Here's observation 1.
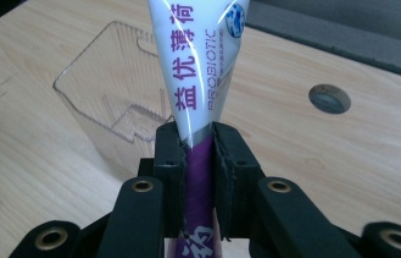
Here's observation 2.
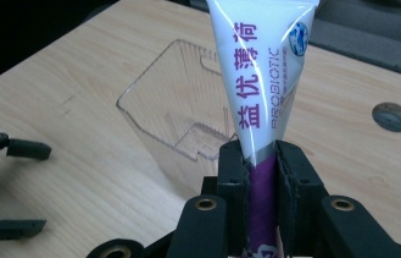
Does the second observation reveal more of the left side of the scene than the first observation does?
Yes.
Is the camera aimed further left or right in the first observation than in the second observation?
Right.
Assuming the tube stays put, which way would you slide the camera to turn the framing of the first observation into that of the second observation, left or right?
Left.
